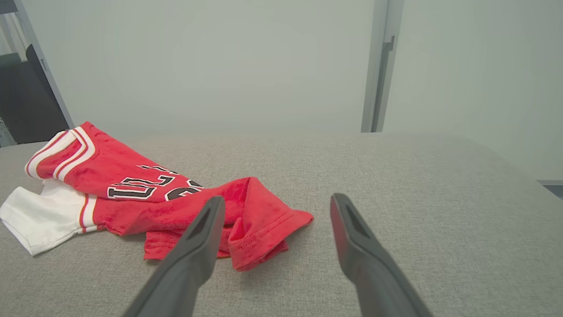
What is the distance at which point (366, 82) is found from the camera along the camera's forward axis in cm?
76.4

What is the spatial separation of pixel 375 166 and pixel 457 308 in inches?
8.24

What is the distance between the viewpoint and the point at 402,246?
246 mm

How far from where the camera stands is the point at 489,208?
0.964 ft

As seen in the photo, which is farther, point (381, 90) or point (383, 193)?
point (381, 90)

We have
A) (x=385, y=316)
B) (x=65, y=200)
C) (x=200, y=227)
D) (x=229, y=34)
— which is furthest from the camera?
(x=229, y=34)

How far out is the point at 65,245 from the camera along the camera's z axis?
0.828 ft

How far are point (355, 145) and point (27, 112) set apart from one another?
73.02 inches

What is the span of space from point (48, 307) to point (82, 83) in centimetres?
84.4

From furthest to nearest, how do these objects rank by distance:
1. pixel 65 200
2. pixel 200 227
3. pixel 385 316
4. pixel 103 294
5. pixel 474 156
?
pixel 474 156 → pixel 65 200 → pixel 103 294 → pixel 200 227 → pixel 385 316

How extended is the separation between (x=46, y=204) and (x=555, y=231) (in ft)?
1.83

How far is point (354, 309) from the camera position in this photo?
0.641 ft

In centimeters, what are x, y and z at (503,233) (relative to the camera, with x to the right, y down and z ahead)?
(22.4, 7.5, 25.9)

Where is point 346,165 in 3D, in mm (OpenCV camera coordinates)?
(92, 11, 376)

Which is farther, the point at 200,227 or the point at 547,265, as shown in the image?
the point at 547,265

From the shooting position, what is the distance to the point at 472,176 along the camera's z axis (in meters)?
0.35

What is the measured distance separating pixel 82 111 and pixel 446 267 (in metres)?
1.07

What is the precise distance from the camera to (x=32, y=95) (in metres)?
1.47

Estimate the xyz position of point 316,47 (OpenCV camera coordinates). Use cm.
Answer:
(9.4, -29.5, 73.1)

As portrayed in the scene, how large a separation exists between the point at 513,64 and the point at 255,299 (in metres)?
0.89

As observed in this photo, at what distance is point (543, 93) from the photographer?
740 mm

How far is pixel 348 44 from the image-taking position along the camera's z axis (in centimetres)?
72.2

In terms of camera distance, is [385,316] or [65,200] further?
[65,200]
